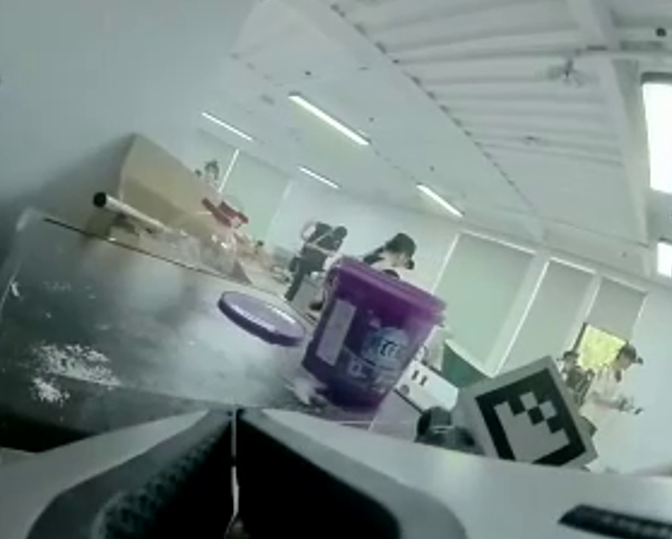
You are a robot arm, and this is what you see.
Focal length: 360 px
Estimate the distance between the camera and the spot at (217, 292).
65.7 cm
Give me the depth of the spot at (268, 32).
278.5 cm
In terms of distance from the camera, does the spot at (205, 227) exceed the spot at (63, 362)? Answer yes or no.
yes
